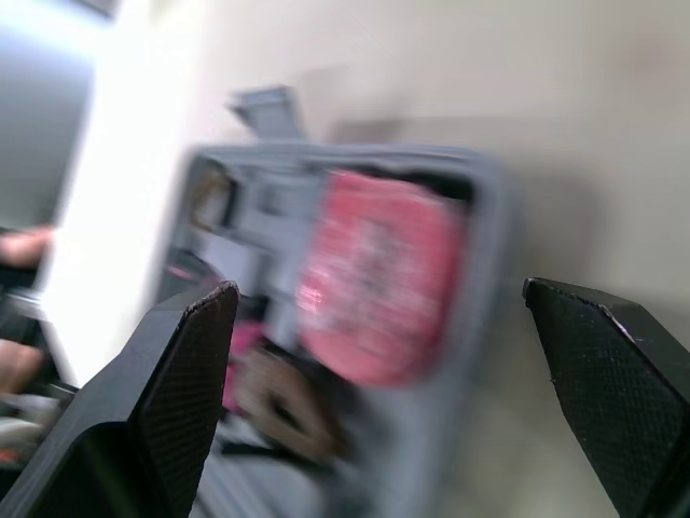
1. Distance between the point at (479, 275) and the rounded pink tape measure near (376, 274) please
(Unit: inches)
approximately 0.9 inches
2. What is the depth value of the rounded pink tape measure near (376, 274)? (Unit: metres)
approximately 0.102 metres
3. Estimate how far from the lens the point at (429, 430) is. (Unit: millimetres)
approximately 95 millimetres
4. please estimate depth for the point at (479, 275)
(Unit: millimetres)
approximately 92 millimetres
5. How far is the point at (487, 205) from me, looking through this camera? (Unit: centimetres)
approximately 9.2 centimetres
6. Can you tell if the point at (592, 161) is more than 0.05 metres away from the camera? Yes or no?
yes
